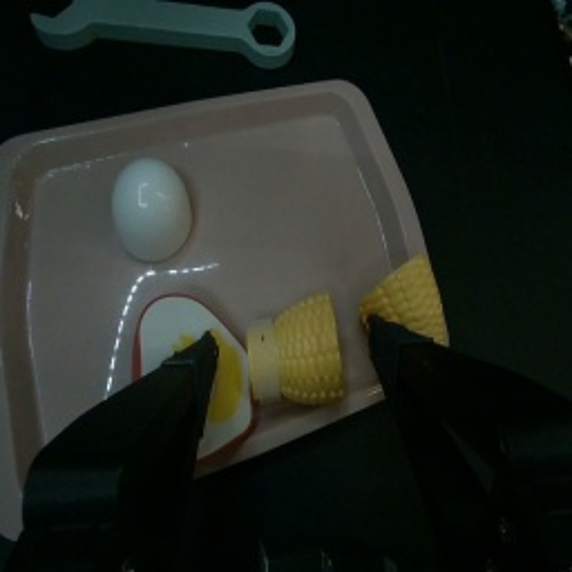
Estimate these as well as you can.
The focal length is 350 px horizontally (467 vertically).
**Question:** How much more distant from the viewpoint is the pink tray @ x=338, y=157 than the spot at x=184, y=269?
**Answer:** 3.5 centimetres

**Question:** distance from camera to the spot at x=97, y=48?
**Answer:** 21.3 centimetres

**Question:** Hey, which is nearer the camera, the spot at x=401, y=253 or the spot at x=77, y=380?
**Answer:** the spot at x=77, y=380

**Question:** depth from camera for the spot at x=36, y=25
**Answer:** 20.3 centimetres

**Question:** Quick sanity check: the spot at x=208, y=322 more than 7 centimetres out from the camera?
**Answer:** yes

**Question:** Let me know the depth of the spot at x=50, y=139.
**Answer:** 18.2 centimetres

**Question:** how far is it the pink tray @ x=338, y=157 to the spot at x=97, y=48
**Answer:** 15.8 centimetres

